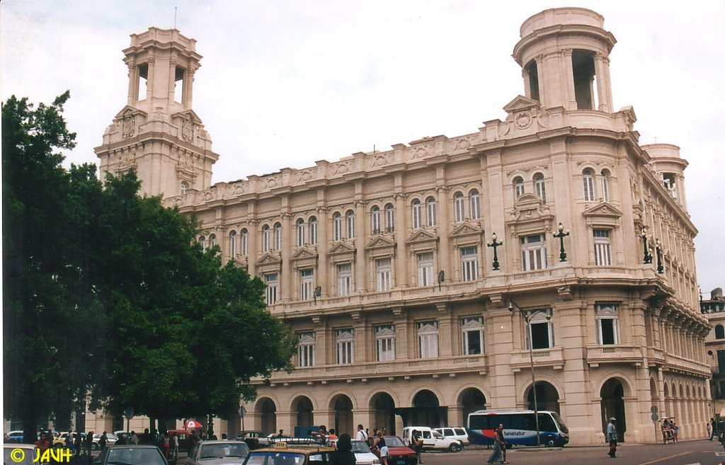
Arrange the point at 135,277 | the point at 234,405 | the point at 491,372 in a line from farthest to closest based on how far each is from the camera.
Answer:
1. the point at 491,372
2. the point at 234,405
3. the point at 135,277

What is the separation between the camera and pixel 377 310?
184 feet

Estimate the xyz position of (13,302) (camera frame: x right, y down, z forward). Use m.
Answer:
(-10.32, 2.07, 22.27)

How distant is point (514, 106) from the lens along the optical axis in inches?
2098

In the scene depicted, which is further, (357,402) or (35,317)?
(357,402)

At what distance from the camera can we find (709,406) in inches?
2857

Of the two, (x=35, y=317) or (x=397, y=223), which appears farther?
(x=397, y=223)

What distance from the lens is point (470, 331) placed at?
2087 inches

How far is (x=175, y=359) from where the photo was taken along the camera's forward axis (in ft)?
110

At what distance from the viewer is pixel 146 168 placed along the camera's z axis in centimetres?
6756

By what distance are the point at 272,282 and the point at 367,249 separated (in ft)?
31.1

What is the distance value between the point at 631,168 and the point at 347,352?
25.0 metres

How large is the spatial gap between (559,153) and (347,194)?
17.3m

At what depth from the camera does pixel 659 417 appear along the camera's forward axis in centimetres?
5009

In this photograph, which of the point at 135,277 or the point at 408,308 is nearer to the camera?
the point at 135,277

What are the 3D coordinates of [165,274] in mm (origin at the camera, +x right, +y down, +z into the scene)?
(-9477, 2008, 36219)

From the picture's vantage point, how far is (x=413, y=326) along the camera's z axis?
55.0 m

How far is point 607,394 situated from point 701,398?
72.2ft

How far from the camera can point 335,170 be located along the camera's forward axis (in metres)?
60.8

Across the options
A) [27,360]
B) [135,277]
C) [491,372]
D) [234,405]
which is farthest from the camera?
[491,372]

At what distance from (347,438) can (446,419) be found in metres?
40.8

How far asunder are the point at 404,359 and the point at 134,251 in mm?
27268

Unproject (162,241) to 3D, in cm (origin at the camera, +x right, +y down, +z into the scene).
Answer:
(-951, 44, 3584)
